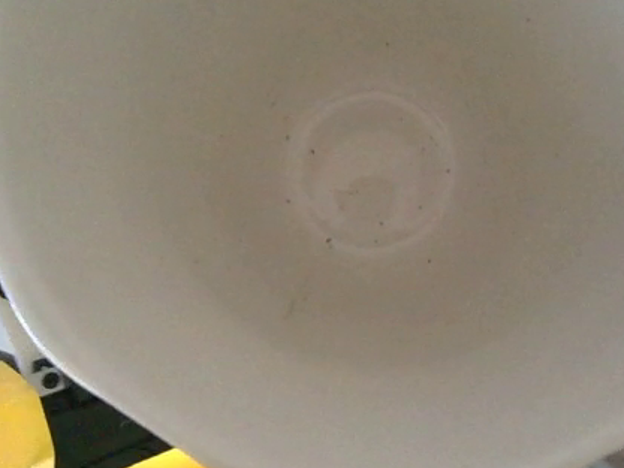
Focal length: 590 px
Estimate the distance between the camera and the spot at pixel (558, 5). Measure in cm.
7.7
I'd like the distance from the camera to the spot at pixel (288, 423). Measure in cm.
6.2
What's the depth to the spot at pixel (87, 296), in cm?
6.4
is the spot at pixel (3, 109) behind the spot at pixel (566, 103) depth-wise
No.
